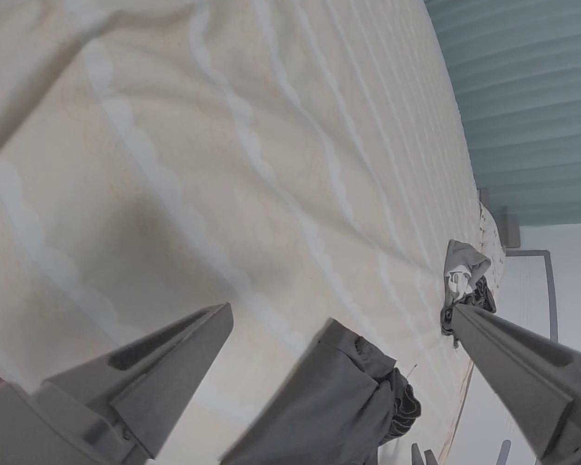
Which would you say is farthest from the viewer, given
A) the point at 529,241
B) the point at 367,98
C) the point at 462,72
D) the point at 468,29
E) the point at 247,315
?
the point at 529,241

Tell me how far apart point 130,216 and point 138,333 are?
0.069 metres

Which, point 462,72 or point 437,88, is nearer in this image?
point 437,88

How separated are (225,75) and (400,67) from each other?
0.427 m

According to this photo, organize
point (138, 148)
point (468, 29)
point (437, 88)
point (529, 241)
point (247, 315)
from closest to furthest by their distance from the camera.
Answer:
1. point (138, 148)
2. point (247, 315)
3. point (437, 88)
4. point (468, 29)
5. point (529, 241)

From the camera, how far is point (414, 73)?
45.4 centimetres

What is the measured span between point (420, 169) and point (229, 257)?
0.439m

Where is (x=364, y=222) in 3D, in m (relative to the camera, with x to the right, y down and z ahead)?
(0.091, -0.012, 0.287)

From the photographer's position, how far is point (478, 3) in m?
0.644

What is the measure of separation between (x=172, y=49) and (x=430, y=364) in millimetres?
719

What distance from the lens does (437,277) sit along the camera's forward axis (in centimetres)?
51.3

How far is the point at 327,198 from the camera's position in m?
0.241

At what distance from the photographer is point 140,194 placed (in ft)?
0.438

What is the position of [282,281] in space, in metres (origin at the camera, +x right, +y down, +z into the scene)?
(-0.007, 0.042, 0.209)

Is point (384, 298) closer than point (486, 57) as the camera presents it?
Yes

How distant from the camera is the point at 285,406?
0.191 m

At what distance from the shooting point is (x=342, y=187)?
258mm

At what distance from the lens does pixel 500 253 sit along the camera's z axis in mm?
1126

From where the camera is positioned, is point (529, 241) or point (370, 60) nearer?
point (370, 60)

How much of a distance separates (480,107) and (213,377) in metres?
1.703

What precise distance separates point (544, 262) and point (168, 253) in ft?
6.137

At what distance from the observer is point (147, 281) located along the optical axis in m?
0.138

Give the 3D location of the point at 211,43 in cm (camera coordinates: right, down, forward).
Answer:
(-6.7, -13.8, 14.8)
